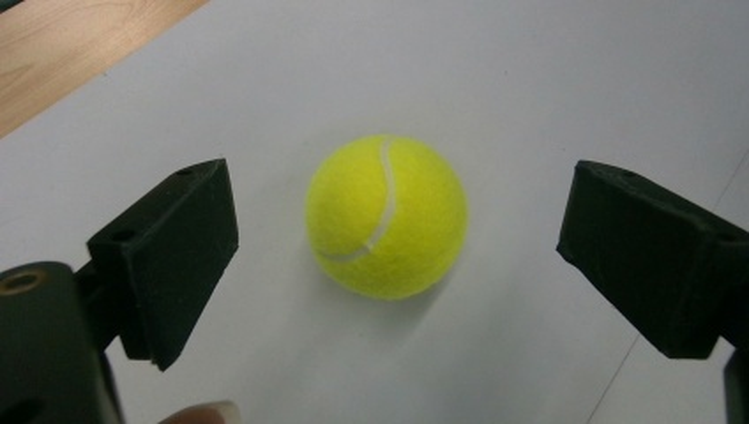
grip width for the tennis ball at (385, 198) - 6 centimeters
